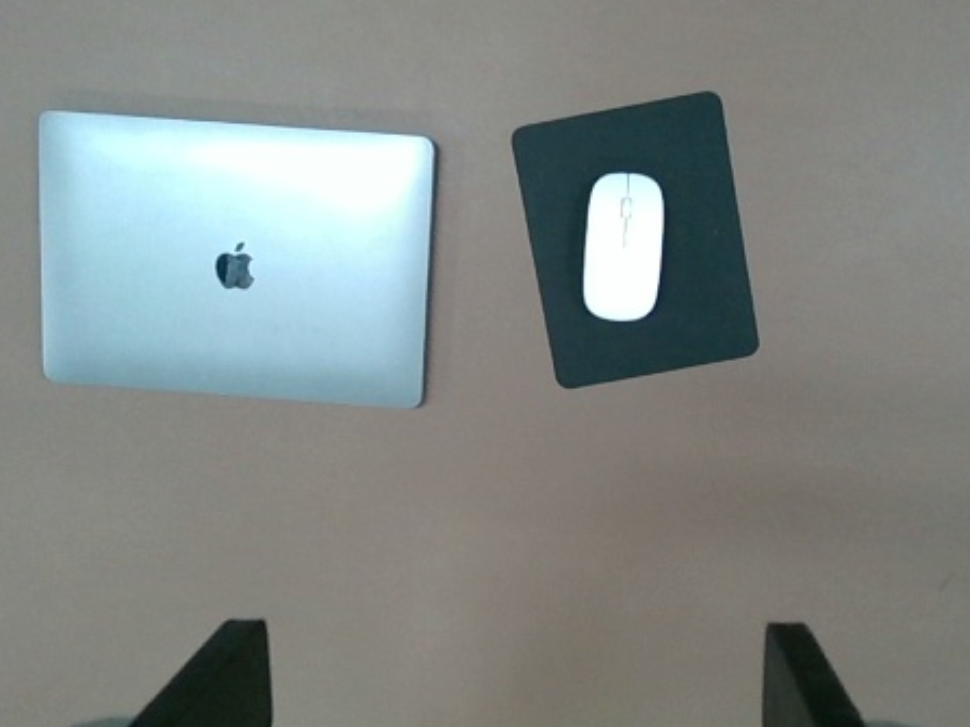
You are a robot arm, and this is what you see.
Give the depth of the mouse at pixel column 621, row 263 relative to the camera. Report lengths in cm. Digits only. 64.0
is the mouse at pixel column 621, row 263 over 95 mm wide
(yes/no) no
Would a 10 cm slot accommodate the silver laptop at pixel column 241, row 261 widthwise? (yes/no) no
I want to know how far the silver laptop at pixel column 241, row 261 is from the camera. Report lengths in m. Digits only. 0.652
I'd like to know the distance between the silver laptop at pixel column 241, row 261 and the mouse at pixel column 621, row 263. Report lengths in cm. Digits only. 29.5
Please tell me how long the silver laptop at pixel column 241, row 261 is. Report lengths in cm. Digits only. 30.4
